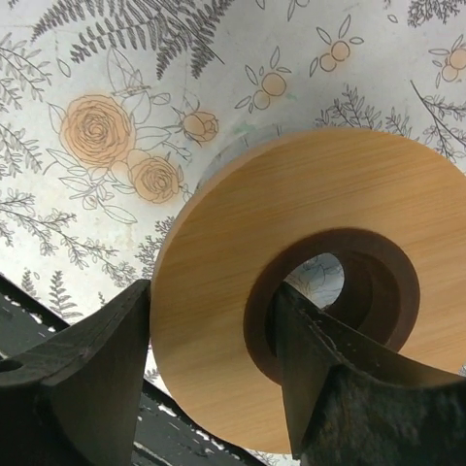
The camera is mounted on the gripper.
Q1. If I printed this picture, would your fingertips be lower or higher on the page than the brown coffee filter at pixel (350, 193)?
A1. lower

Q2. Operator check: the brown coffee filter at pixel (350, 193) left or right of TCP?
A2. right

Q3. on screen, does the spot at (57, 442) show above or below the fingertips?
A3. below

